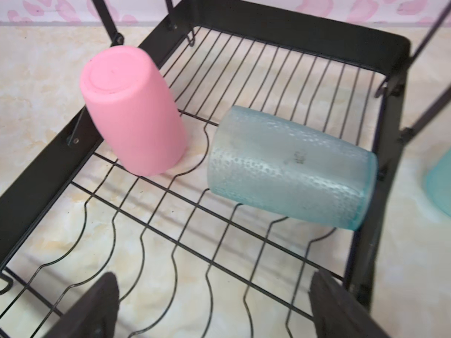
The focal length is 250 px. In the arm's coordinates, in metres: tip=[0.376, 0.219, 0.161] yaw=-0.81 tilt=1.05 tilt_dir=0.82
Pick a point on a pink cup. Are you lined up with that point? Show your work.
Pink cup: pixel (131, 107)
Going straight down, the gripper lands at: (228, 304)
Gap right in the image ≈ -0.064 m
Gap up in the image ≈ 0.119 m
Image right, in the arm's axes = (cos(yaw), sin(yaw)) = (cos(-0.81), sin(-0.81)) = (0.689, -0.724)
Image up, in the arm's axes = (-sin(yaw), cos(yaw)) = (0.724, 0.689)
Move = gap right × image right + gap up × image up = -0.064 × (0.689, -0.724) + 0.119 × (0.724, 0.689) = (0.042, 0.128) m
Goal = tip + move = (0.376, 0.219) + (0.042, 0.128) = (0.418, 0.347) m
Length of the move = √(0.042² + 0.128²) = 0.135 m
Lined up (within 0.02 m)? 0.135 ≥ 0.02, so no
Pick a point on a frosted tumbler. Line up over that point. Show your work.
Frosted tumbler: pixel (284, 168)
Going straight down, the gripper lands at: (228, 304)
Gap right in the image ≈ 0.048 m
Gap up in the image ≈ 0.075 m
Image right, in the arm's axes = (cos(yaw), sin(yaw)) = (cos(-0.81), sin(-0.81)) = (0.689, -0.724)
Image up, in the arm's axes = (-sin(yaw), cos(yaw)) = (0.724, 0.689)
Move = gap right × image right + gap up × image up = 0.048 × (0.689, -0.724) + 0.075 × (0.724, 0.689) = (0.087, 0.017) m
Goal = tip + move = (0.376, 0.219) + (0.087, 0.017) = (0.463, 0.236) m
Length of the move = √(0.087² + 0.017²) = 0.089 m
Lined up already (within 0.02 m)? 0.089 ≥ 0.02, so no
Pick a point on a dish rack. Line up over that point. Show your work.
Dish rack: pixel (212, 264)
Going straight down, the gripper lands at: (228, 304)
Gap right in the image ≈ -0.013 m
Gap up in the image ≈ 0.030 m
Image right, in the arm's axes = (cos(yaw), sin(yaw)) = (cos(-0.81), sin(-0.81)) = (0.689, -0.724)
Image up, in the arm's axes = (-sin(yaw), cos(yaw)) = (0.724, 0.689)
Move = gap right × image right + gap up × image up = -0.013 × (0.689, -0.724) + 0.030 × (0.724, 0.689) = (0.013, 0.030) m
Goal = tip + move = (0.376, 0.219) + (0.013, 0.030) = (0.389, 0.249) m
Length of the move = √(0.013² + 0.030²) = 0.033 m
Lined up already (within 0.02 m)? 0.033 ≥ 0.02, so no
